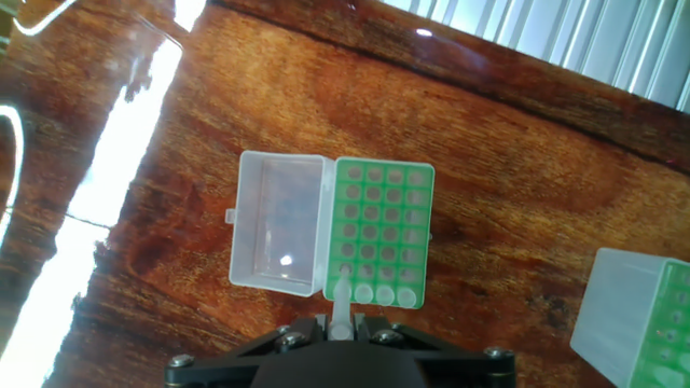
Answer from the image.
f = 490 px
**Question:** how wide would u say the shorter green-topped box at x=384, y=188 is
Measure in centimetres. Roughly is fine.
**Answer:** 8 cm, roughly.

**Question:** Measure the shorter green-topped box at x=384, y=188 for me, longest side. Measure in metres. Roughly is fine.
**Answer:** That's around 0.12 m.

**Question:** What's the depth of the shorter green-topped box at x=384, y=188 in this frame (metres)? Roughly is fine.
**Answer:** Maybe 0.42 m.

